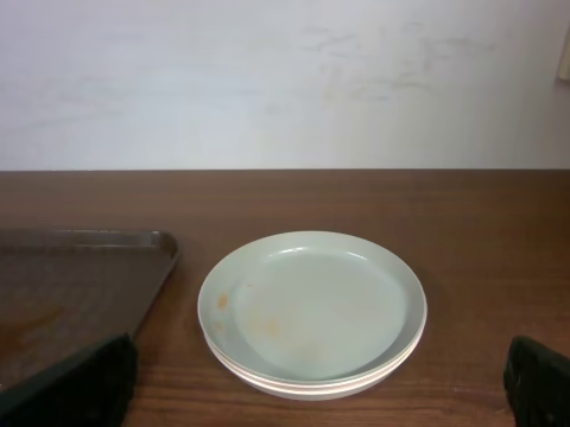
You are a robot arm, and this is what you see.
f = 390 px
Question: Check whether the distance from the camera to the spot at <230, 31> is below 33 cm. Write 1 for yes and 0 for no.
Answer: 0

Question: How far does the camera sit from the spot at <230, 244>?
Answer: ~44.7 cm

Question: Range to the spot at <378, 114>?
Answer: ~56.8 cm

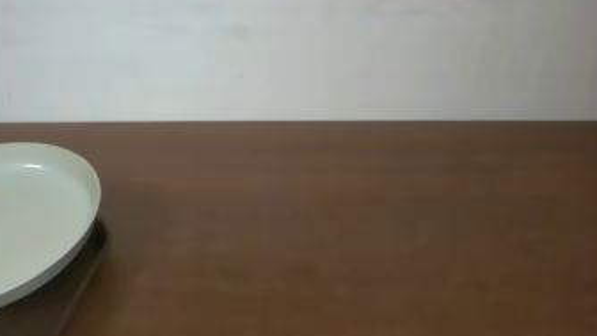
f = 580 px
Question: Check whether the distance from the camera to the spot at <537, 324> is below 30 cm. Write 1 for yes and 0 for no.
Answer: 0

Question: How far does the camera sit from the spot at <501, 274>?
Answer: ~39.8 cm

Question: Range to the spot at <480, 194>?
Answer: ~49.1 cm

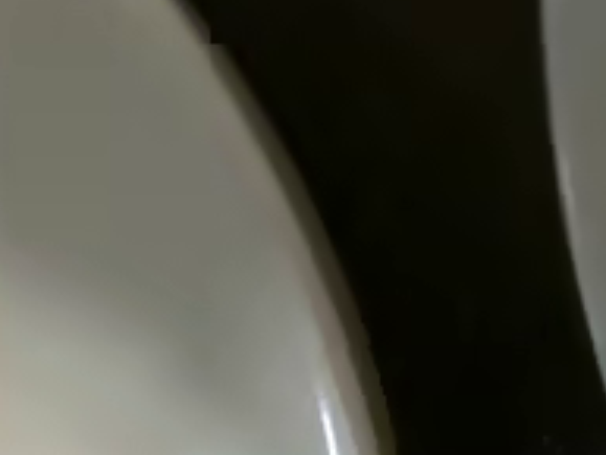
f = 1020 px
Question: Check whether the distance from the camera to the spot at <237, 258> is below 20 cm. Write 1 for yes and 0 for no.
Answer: 1

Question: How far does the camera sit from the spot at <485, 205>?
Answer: ~9.4 cm

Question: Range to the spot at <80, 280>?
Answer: ~11.3 cm

